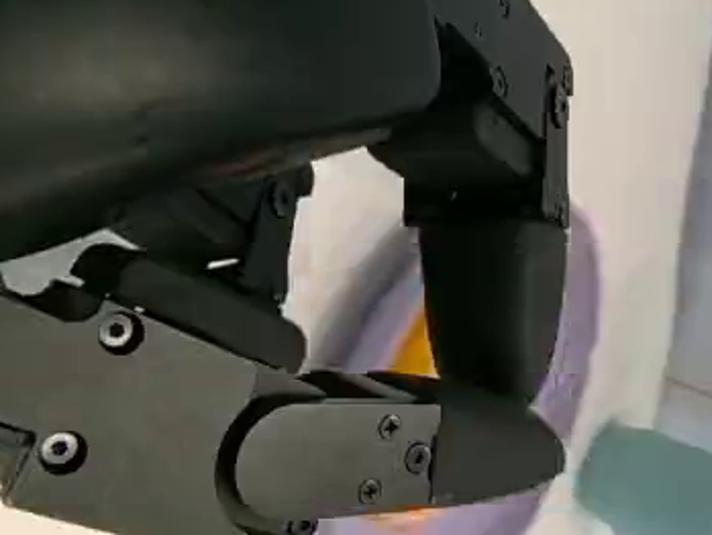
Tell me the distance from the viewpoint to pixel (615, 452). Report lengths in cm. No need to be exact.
Around 50 cm
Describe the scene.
A black and dark grey robot hand with visible screws fills much of the view, its fingertips close together. Behind it, out of focus, is a rounded purple object with something orange in it, on a pale surface. A blurry teal shape is at the lower right.
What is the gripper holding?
Nothing that can be seen.
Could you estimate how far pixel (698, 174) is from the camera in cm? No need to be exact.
Around 52 cm
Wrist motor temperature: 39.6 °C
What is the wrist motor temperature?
39.6 °C
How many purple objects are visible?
One.
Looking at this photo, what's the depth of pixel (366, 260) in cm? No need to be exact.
Around 28 cm
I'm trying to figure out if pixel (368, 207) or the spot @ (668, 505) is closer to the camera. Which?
Pixel (368, 207)
